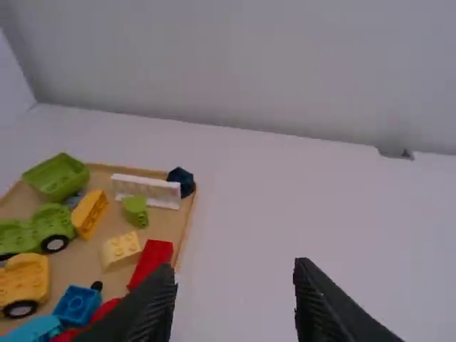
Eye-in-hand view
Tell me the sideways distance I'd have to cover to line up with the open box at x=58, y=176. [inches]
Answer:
Estimate: 9.9 in to the left.
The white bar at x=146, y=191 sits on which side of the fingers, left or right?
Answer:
left
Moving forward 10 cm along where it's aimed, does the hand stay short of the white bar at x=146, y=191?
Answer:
Yes
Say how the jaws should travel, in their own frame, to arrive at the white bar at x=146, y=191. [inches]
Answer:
In the gripper's frame, the offset from the fingertips to the white bar at x=146, y=191 is 4.9 in to the left, 4.8 in down and 10.7 in forward.
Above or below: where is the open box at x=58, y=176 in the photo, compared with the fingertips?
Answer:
In the photo, the open box at x=58, y=176 is above the fingertips.
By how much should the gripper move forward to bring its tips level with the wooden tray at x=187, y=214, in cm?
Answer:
About 26.3 cm, forward only.
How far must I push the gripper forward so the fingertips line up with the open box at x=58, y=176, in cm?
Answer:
Estimated 28.1 cm.
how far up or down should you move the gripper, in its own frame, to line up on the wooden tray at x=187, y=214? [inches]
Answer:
Go 6.1 in down.
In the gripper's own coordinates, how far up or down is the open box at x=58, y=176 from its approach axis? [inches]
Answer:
In the tool frame, the vertical correction needed to align with the open box at x=58, y=176 is 4.1 in down.
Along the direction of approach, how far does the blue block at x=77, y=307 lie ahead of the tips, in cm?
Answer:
Close to 11.8 cm.
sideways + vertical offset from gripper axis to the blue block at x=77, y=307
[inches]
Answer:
Shift 6.2 in to the left and 6.6 in down.
